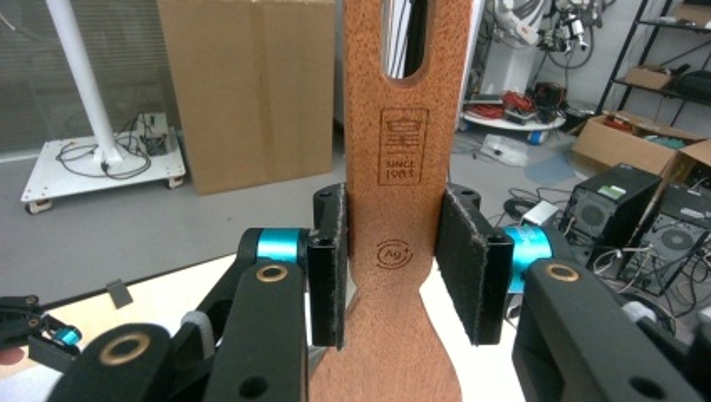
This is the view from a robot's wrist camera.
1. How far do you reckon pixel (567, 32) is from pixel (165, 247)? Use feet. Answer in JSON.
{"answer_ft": 9.1}
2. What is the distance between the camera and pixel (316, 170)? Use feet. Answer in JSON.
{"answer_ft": 6.8}
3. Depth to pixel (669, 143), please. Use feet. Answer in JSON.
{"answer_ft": 6.8}
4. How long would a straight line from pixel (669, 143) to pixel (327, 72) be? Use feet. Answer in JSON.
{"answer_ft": 6.5}
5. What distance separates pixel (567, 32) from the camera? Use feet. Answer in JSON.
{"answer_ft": 8.1}
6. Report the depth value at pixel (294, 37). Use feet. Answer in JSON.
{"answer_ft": 5.4}
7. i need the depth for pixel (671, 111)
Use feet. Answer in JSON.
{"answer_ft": 8.2}
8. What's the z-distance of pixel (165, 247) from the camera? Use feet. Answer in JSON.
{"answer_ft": 4.9}
